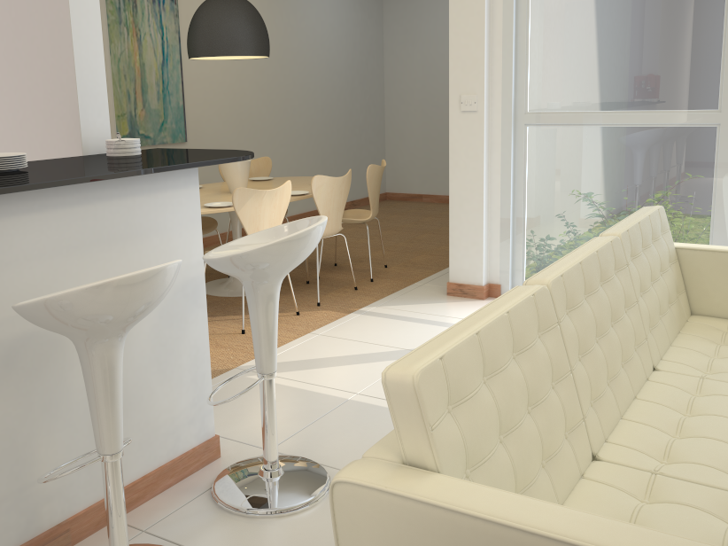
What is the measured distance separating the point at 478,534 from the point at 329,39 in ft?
27.4

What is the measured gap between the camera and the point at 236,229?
5.88m

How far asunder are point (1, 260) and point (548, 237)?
12.5 feet

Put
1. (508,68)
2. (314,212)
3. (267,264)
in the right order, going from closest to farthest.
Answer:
(267,264) < (508,68) < (314,212)

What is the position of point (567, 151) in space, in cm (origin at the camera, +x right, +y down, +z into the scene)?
(132, -79, 512)

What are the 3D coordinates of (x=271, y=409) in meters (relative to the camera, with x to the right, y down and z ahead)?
(-0.34, 0.49, 2.86)

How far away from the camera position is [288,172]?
339 inches

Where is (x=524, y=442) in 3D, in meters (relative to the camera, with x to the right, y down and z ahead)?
(0.37, 0.39, 1.81)

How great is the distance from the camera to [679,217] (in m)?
4.86

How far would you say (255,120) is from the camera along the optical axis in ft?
26.3

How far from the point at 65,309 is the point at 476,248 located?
3.82 meters

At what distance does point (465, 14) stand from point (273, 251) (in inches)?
126

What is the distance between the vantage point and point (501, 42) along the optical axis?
5.13 metres

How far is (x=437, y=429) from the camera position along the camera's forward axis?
4.93 feet

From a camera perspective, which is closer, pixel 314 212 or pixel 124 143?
pixel 124 143

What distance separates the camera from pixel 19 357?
92.4 inches

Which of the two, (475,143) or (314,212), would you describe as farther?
(314,212)

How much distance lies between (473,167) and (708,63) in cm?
154

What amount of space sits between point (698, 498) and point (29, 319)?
1733 millimetres

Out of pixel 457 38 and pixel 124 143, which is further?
pixel 457 38

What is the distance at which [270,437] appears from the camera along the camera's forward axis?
114 inches

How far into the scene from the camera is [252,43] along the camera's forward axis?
17.7ft

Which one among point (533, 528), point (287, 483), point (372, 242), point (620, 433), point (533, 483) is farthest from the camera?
point (372, 242)
